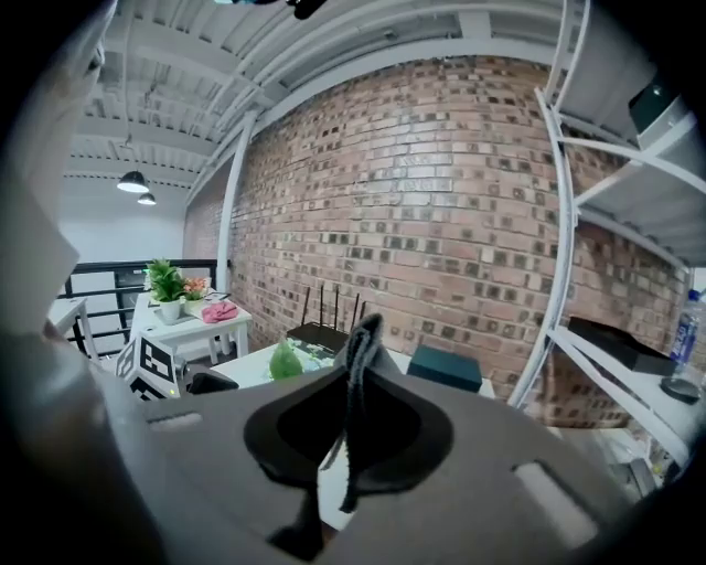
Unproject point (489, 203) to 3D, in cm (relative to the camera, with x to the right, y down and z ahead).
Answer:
(47.7, -28.4, 46.1)

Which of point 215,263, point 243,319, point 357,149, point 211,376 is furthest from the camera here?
point 215,263

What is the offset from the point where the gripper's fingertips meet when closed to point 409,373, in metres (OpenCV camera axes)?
(0.190, 0.244, 0.391)

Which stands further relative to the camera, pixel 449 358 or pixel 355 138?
pixel 355 138

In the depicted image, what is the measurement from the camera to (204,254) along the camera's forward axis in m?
2.163

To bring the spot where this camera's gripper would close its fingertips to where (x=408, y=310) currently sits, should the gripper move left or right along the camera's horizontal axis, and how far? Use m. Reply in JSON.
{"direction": "right", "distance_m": 0.222}

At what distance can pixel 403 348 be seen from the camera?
0.656 meters

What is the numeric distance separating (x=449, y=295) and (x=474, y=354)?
0.248 meters

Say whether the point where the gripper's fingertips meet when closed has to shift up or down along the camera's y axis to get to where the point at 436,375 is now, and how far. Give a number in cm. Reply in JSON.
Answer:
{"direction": "down", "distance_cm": 23.5}

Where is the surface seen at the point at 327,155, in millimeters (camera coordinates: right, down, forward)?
(-155, -734, 806)

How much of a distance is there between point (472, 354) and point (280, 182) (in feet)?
4.813

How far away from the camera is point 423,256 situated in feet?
1.969

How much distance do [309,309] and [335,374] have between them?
2.841 ft

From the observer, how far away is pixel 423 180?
0.574m

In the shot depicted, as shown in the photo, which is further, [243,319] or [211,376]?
[243,319]

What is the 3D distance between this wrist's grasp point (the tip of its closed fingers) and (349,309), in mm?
679

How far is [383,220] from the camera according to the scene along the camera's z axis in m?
0.672

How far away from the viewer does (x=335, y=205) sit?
2.592 feet

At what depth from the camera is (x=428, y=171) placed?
55.8cm

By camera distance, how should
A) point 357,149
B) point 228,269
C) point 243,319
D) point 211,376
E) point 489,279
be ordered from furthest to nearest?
point 228,269, point 243,319, point 357,149, point 489,279, point 211,376

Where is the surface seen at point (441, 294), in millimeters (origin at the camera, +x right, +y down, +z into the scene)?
(321, 38, 571)

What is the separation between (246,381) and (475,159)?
1.075 m

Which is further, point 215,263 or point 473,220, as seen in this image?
point 215,263

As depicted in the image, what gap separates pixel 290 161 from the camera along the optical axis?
0.967 meters

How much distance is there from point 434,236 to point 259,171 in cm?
151.8

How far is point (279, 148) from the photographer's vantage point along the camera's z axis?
1040 mm

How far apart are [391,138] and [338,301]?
824 millimetres
